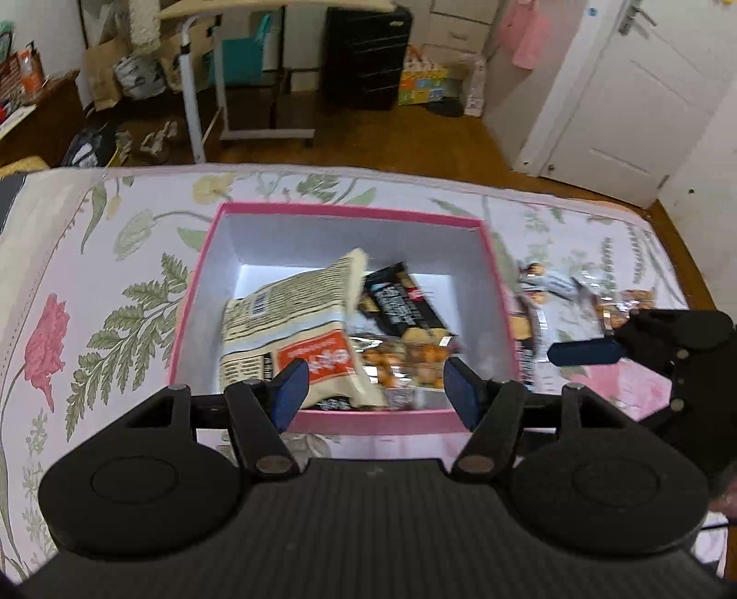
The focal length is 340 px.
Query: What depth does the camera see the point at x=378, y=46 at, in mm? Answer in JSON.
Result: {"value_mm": 1213}
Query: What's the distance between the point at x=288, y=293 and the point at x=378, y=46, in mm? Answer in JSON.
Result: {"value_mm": 1365}
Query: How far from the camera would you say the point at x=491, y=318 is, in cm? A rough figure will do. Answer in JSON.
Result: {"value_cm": 34}
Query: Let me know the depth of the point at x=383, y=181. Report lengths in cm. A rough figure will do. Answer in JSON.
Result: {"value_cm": 55}
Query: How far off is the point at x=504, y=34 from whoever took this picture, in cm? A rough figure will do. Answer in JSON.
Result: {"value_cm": 120}
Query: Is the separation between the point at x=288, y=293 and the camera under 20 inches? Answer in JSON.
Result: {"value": true}
